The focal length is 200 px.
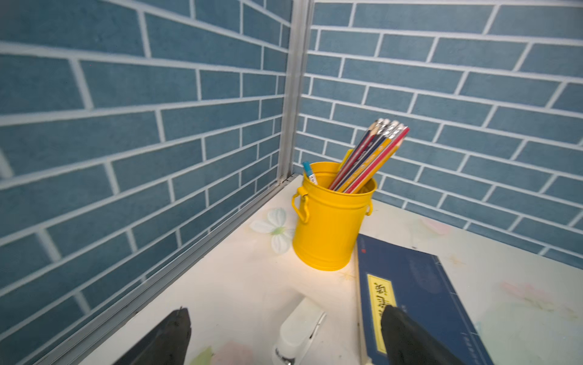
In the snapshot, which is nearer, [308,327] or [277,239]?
[308,327]

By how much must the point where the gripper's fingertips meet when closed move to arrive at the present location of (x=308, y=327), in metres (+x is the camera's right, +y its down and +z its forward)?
(0.022, 0.072, 0.104)

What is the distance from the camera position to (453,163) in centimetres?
40.9

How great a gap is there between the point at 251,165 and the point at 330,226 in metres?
0.260

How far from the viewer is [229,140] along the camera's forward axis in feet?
1.221

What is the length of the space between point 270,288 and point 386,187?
35.8cm

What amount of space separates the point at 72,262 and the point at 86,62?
18.9 cm

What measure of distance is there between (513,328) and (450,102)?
1.114 ft

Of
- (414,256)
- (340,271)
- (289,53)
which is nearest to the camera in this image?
(340,271)

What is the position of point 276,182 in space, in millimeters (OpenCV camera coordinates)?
(-24, -28, 559)

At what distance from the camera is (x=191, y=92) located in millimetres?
278

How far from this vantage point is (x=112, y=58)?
0.195 metres

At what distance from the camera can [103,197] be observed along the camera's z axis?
0.224 meters

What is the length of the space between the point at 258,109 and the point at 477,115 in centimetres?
40.6

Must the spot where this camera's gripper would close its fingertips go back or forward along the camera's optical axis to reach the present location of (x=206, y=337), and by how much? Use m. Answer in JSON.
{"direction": "forward", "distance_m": 0.103}

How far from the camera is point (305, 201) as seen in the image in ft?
0.862

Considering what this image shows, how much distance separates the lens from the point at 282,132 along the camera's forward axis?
0.514m

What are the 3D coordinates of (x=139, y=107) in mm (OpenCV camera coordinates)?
(-162, -90, 228)

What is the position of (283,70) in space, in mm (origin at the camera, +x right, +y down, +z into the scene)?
(-4, -255, 451)

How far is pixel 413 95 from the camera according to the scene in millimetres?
400

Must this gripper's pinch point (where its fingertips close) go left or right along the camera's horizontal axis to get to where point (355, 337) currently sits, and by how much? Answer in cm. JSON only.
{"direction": "right", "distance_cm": 7.4}

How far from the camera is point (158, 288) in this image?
0.870 ft

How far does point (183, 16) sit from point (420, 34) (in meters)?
0.388

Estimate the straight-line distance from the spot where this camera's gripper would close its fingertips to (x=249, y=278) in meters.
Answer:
0.178

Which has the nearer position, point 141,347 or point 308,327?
point 141,347

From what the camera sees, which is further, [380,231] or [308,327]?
[380,231]

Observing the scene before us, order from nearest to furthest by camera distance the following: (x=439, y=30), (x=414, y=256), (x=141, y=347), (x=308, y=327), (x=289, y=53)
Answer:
(x=141, y=347)
(x=308, y=327)
(x=414, y=256)
(x=439, y=30)
(x=289, y=53)
